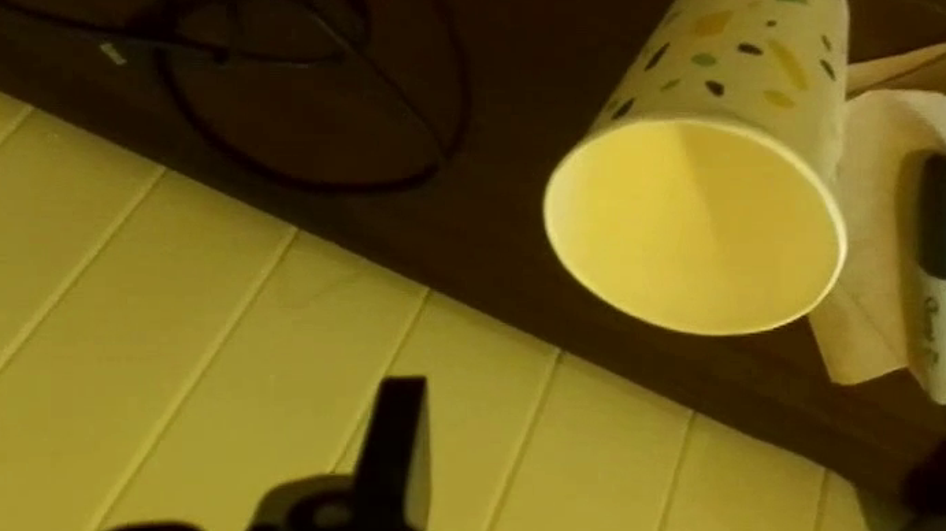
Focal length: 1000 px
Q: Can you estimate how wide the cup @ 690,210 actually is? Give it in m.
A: approximately 0.076 metres
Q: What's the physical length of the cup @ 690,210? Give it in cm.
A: approximately 12.1 centimetres
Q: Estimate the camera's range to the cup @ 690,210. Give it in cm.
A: approximately 32.3 centimetres
